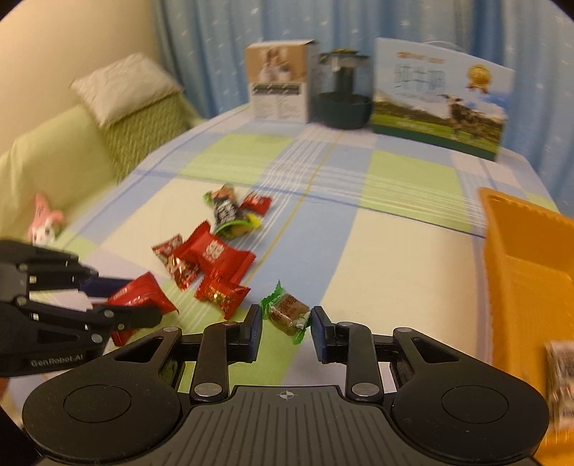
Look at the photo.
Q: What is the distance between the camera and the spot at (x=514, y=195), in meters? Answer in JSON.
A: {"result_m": 0.322}
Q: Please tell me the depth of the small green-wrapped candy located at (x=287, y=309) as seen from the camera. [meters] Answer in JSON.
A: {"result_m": 0.142}
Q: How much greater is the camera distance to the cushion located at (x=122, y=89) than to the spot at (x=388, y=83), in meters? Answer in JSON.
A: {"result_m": 0.453}
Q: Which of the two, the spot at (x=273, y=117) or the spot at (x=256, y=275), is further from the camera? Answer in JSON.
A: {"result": "spot at (x=273, y=117)"}
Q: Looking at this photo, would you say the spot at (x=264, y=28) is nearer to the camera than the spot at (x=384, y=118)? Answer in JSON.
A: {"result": false}
